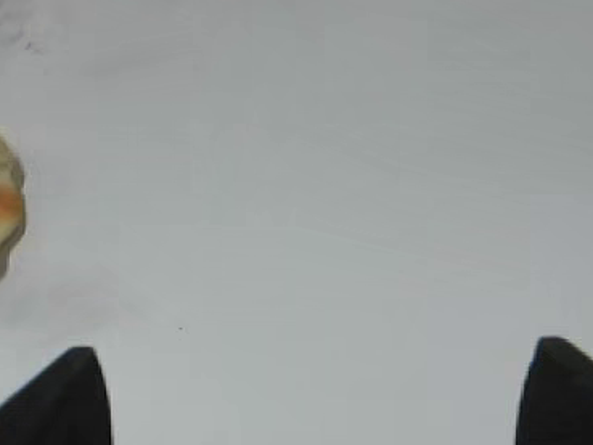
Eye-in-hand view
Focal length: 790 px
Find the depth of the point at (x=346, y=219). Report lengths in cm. About 39.8 cm.
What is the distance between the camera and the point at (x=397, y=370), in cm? About 35.4 cm.
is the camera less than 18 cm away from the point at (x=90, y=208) No.
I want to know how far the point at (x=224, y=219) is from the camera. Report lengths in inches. About 15.7 in.
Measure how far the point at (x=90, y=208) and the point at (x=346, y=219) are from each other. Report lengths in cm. About 12.9 cm.
